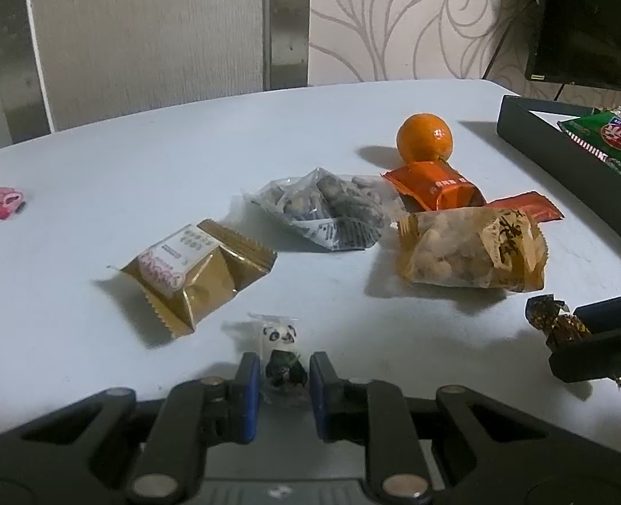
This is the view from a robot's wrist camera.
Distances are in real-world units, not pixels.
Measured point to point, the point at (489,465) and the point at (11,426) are 17.5 cm apart.
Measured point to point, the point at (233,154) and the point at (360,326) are 19.2 cm apart.
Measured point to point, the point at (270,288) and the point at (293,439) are 8.3 cm apart.
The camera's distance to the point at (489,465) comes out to 6.3 cm.
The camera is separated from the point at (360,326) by 19.8 cm.
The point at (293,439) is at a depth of 15.0 cm.
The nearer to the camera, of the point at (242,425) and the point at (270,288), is the point at (242,425).
